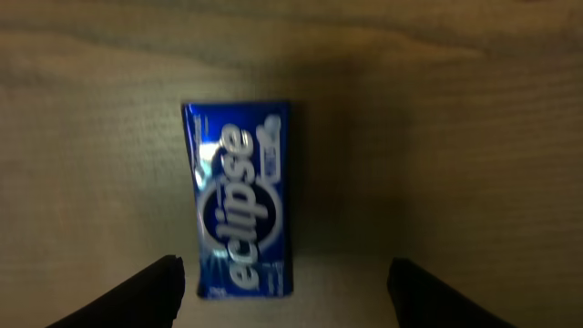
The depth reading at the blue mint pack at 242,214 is 10.7 cm.
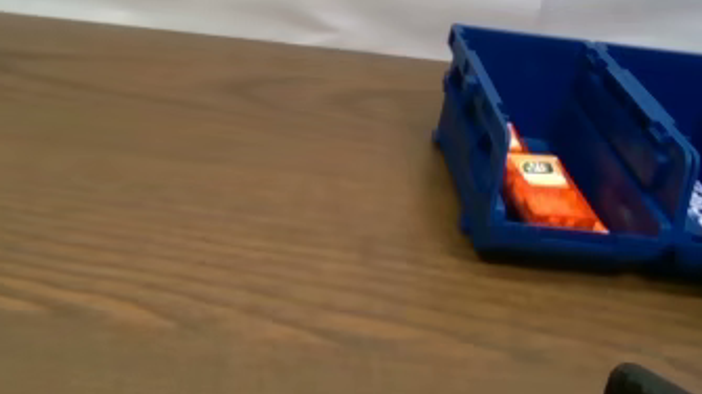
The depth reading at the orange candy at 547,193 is 40.6 cm.
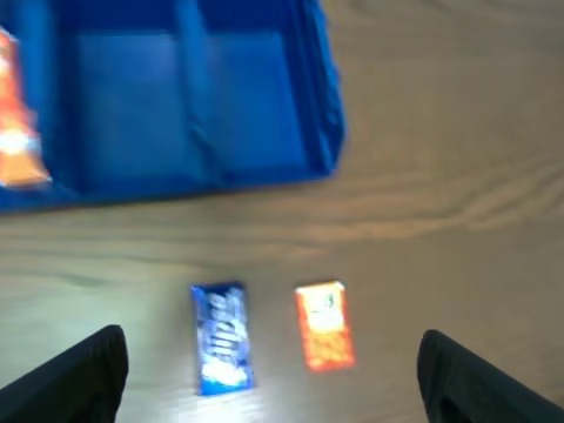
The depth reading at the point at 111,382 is 9.2 cm.
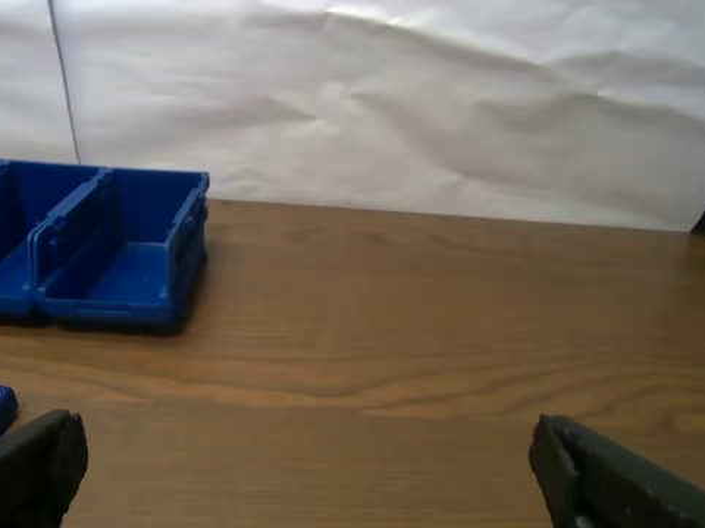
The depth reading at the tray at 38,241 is 32.5 cm.
